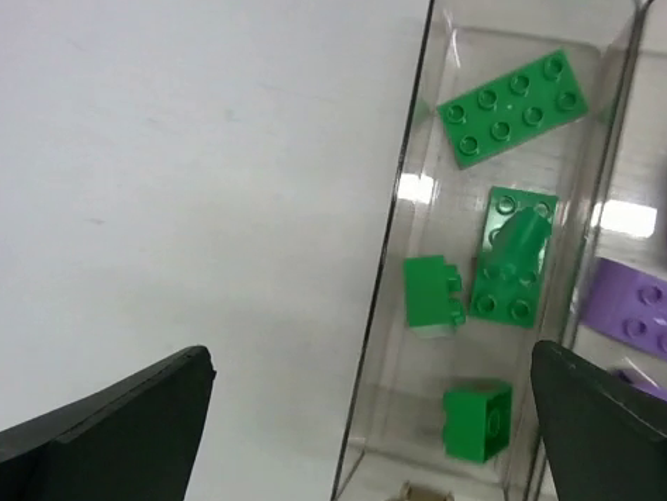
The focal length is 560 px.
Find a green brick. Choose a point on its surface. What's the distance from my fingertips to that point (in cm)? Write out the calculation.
Where the fingertips would meet: at (370, 356), depth ≈ 14.9 cm
Green brick: at (538, 97), depth ≈ 26.8 cm
Ahead = object depth - fingertip depth = 26.8 - 14.9 = 11.9 cm
Right of the fingertips ≈ 7.7 cm
Down from the fingertips ≈ -10.9 cm
Total distance = √(ahead² + right² + down²) = √(11.9² + 7.7² + (-10.9)²) = 17.9 cm
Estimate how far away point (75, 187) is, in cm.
31.8
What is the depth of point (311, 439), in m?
0.30
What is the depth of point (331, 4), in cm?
28.6
